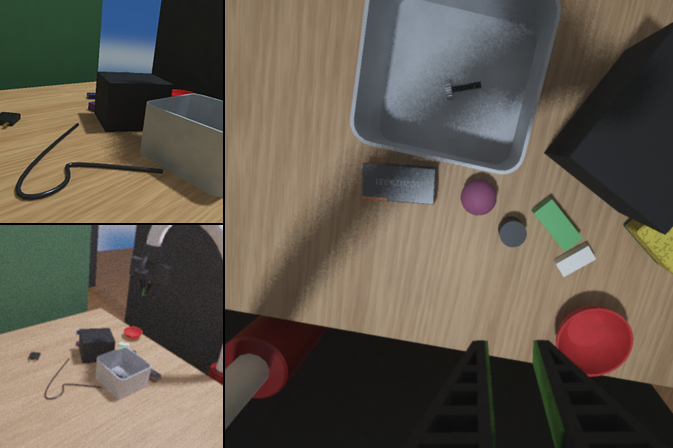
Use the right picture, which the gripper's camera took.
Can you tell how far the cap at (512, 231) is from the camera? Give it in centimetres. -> 37.3 centimetres
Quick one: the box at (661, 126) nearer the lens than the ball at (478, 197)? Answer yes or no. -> Yes
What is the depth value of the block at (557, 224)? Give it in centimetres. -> 37.5 centimetres
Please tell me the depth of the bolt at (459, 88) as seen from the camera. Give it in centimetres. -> 35.0 centimetres
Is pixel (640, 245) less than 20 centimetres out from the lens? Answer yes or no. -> No
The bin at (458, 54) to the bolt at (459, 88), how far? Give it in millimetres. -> 36 millimetres
